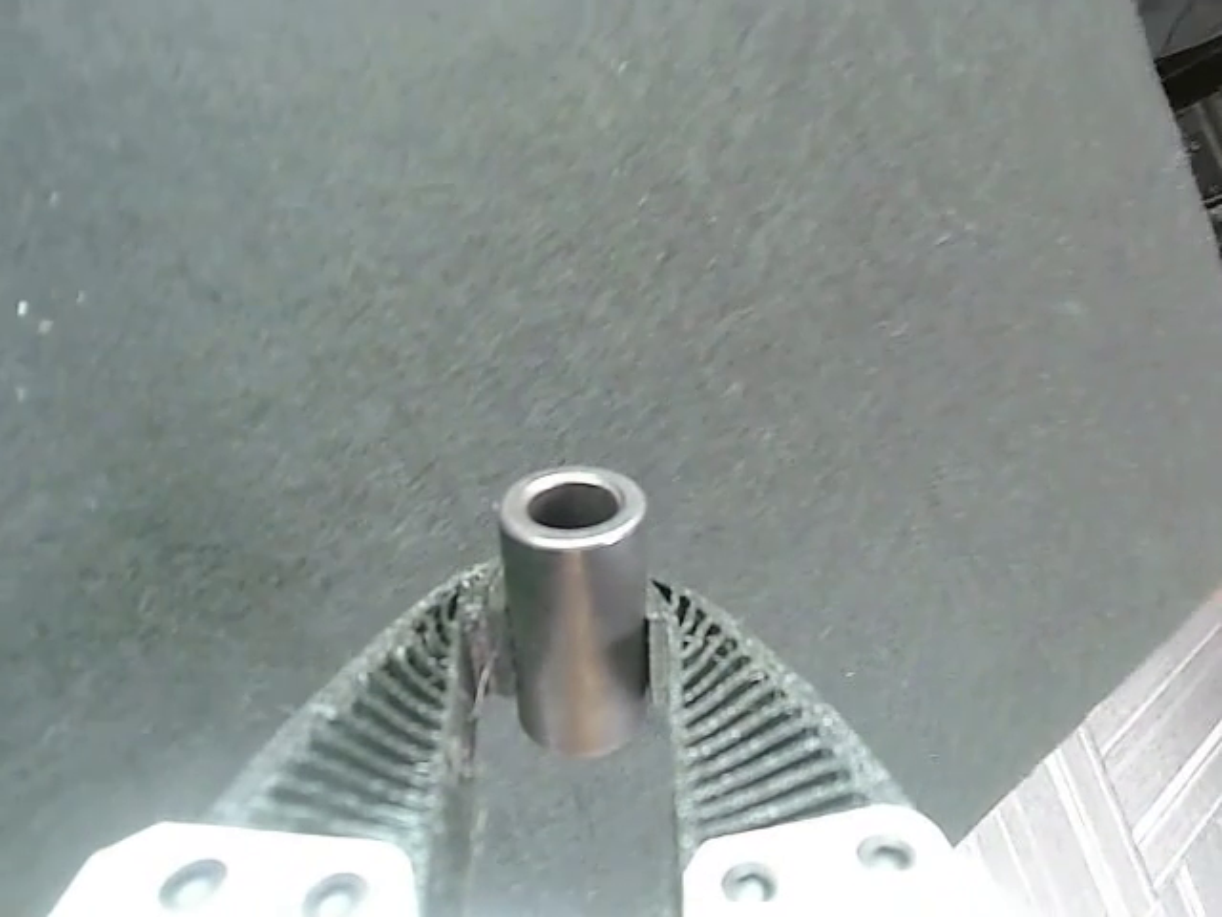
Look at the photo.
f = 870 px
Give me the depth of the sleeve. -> about 112 millimetres
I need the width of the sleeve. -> about 18 millimetres
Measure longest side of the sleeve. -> about 40 millimetres
